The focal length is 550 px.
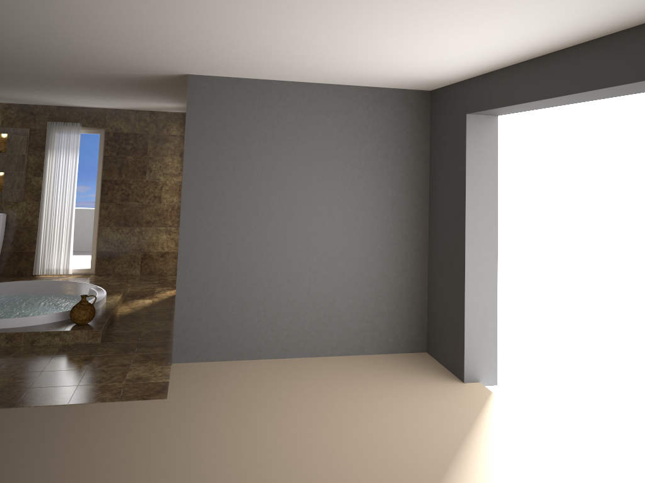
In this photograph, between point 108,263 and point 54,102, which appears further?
point 108,263

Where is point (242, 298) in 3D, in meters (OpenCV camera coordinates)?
(-0.71, 0.49, 5.06)

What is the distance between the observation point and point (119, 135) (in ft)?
26.8

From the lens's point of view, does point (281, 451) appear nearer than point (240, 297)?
Yes

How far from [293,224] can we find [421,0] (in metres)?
2.96

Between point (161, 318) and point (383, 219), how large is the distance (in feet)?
9.12

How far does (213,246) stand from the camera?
16.2 feet

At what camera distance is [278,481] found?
131 inches

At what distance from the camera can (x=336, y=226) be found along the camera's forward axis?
17.0 ft

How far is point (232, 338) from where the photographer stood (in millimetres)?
5094

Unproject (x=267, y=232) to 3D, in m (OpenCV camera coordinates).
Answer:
(-0.50, -0.09, 5.03)

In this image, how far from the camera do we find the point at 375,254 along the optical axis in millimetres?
5287

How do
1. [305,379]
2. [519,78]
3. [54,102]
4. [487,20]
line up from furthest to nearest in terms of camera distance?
[54,102]
[305,379]
[519,78]
[487,20]

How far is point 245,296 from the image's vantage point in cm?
507

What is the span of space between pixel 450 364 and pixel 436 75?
247cm

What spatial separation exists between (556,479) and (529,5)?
264cm

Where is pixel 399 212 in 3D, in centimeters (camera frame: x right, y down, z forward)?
(73, -27, 529)

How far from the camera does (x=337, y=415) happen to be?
4141 millimetres

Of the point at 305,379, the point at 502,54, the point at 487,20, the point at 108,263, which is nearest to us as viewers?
the point at 487,20

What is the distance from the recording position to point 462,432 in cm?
397

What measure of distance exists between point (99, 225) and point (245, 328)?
14.0ft

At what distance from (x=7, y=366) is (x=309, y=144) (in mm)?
3103

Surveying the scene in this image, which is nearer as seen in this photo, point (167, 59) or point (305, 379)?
point (167, 59)
